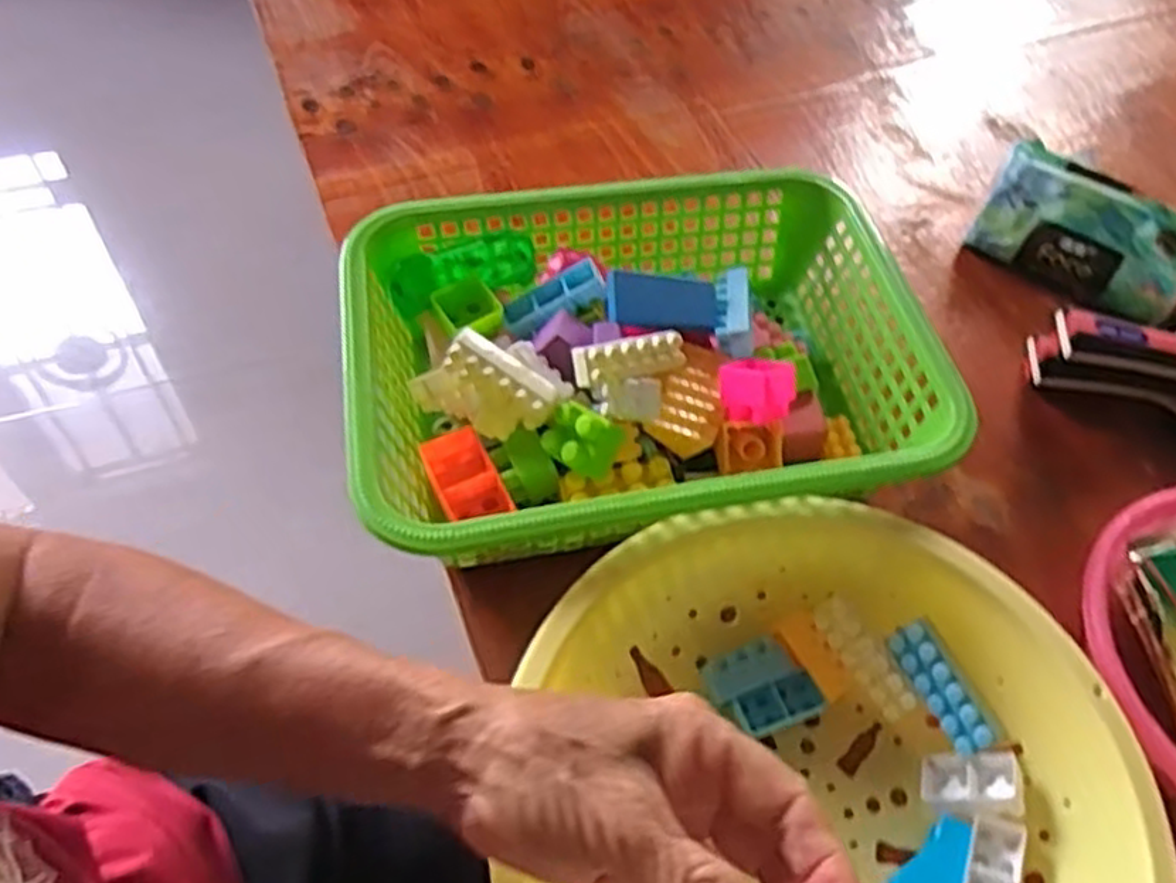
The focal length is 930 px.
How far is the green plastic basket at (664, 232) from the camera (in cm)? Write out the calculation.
Edges: (342, 425), (958, 368)
Actual span ~ 33.9 cm
Span in pixels = sqrt((958 - 342)**2 + (425 - 368)**2) = 619 px
Depth = focal length * actual span / span in pixels = 930 * 33.9 / 619 = 50.9 cm
